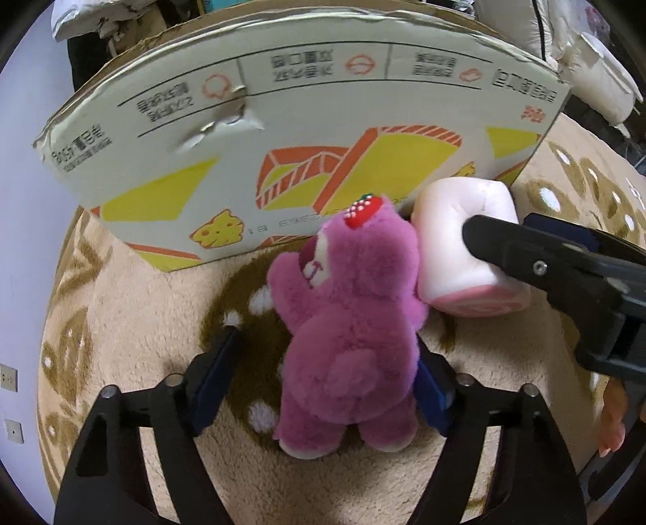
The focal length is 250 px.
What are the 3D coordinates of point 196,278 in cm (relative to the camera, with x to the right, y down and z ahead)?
(-7.2, 0.8, 13.3)

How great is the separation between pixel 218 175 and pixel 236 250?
0.056 metres

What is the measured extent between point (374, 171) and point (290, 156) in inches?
1.48

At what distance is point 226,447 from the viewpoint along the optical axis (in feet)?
0.310

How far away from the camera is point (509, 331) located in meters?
0.110

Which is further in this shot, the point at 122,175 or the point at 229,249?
the point at 229,249

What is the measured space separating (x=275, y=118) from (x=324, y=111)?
0.59 inches

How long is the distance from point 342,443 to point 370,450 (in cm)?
1.4

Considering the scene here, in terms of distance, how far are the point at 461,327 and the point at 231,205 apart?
127 mm

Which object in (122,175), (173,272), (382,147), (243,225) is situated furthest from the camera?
(173,272)

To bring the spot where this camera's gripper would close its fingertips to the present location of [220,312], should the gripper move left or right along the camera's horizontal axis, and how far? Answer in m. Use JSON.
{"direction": "left", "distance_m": 0.053}

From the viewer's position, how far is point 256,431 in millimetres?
98

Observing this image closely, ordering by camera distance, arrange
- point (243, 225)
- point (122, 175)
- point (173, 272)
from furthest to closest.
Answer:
point (173, 272) > point (243, 225) > point (122, 175)

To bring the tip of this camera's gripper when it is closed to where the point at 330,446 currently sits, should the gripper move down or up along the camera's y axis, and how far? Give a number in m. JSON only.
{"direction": "down", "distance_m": 0.037}

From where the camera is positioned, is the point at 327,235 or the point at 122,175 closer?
the point at 122,175

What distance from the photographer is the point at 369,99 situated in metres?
0.064

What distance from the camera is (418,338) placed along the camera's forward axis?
3.82 inches

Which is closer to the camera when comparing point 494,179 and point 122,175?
point 122,175

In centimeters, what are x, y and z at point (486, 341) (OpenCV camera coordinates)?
(9.2, 4.3, 11.0)

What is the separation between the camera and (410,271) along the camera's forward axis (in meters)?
0.091

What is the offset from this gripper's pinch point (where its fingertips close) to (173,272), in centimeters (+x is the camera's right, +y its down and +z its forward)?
(-8.9, -2.9, 0.4)

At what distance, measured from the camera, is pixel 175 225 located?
9.6cm

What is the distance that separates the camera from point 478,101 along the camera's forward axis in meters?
0.067

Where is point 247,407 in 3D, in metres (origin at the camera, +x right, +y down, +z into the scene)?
(-0.035, 0.070, 0.104)

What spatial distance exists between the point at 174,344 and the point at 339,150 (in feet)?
0.422

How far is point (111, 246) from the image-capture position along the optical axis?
0.508 ft

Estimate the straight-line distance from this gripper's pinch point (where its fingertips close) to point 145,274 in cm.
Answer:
12.0
